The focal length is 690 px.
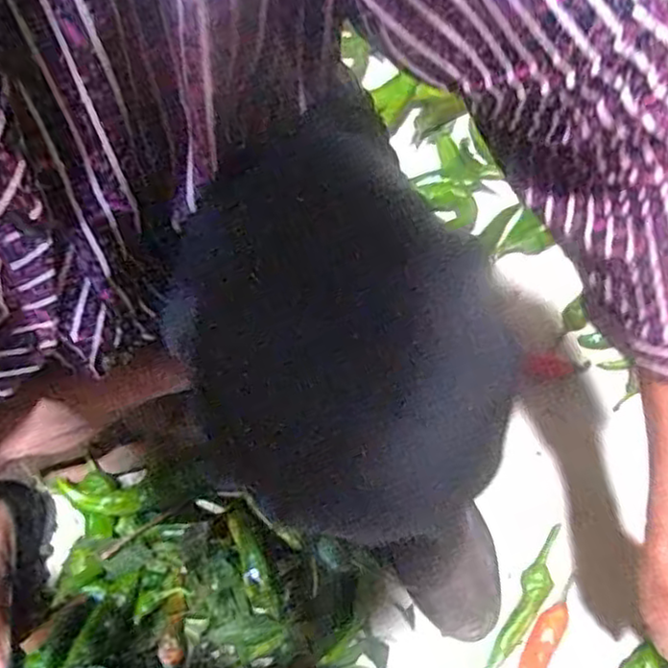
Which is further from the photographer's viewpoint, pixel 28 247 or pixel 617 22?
pixel 28 247

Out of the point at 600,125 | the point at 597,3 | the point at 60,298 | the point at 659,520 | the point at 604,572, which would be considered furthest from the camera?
the point at 604,572

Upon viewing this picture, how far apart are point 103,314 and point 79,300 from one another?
0.01 m

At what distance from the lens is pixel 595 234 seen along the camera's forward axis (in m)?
0.34

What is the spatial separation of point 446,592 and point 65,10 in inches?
19.49

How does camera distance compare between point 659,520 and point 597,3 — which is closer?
point 597,3

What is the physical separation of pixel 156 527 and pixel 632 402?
1.519ft

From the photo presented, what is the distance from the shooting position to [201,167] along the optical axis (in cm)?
28.8

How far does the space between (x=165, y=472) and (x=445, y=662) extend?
0.994 ft

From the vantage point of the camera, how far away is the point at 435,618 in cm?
56.9

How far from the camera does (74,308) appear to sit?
34.0 cm

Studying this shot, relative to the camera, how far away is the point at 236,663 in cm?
55.9

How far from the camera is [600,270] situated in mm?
350

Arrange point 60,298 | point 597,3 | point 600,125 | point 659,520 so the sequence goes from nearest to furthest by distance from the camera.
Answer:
point 597,3, point 600,125, point 60,298, point 659,520

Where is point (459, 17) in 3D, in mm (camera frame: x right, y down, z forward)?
(48, -119, 270)

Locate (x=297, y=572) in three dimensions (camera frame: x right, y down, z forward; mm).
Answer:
(-31, 208, 587)

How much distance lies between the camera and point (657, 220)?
315mm

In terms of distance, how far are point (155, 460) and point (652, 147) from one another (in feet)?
1.65

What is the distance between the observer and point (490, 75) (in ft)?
0.96

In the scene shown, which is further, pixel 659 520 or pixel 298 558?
pixel 298 558

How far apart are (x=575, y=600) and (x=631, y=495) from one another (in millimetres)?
112

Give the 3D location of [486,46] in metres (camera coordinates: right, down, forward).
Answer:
(0.060, -0.112, 0.279)

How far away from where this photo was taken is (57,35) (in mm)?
228
